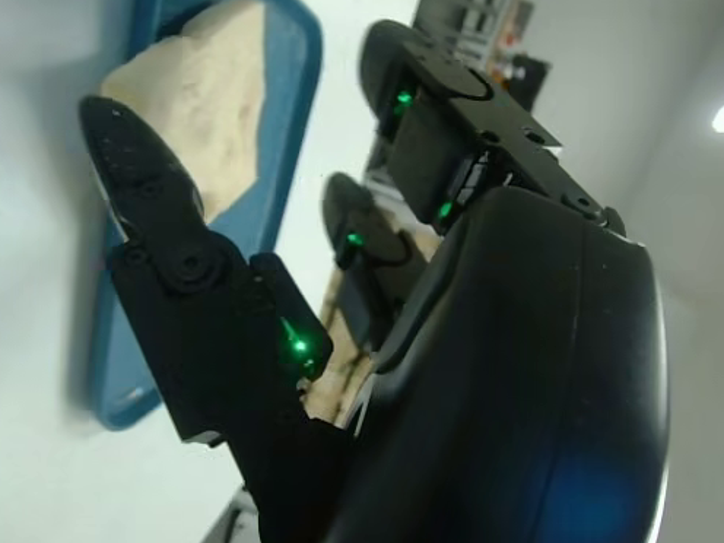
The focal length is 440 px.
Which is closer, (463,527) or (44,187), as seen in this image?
(463,527)

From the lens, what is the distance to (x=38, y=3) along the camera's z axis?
0.443ft

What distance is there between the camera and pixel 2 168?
5.60 inches

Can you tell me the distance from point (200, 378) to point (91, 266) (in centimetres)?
15.7

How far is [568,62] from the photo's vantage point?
12.891ft

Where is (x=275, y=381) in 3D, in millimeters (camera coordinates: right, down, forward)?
(-14, 18, 72)

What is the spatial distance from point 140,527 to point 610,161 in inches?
183.43

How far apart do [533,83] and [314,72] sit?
3960 millimetres

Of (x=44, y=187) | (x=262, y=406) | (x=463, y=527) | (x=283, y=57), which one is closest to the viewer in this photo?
(x=463, y=527)

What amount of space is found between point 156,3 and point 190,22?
2.3 cm

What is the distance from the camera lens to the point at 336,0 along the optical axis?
0.333 meters

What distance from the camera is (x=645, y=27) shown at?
387.7cm

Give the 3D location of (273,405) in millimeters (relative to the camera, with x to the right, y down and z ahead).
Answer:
(-14, 22, 70)

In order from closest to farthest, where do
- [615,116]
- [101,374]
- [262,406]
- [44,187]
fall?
[262,406], [44,187], [101,374], [615,116]

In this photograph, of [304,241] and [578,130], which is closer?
[304,241]

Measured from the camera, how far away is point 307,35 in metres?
0.299

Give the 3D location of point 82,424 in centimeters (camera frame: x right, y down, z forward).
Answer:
(-14.9, 8.1, 22.7)

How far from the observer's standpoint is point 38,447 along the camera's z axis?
202mm

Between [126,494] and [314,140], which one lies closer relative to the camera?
[126,494]

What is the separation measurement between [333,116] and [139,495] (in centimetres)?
35.8

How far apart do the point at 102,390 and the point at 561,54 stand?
4581 millimetres

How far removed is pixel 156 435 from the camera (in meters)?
0.311

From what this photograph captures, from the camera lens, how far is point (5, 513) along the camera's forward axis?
19.4cm
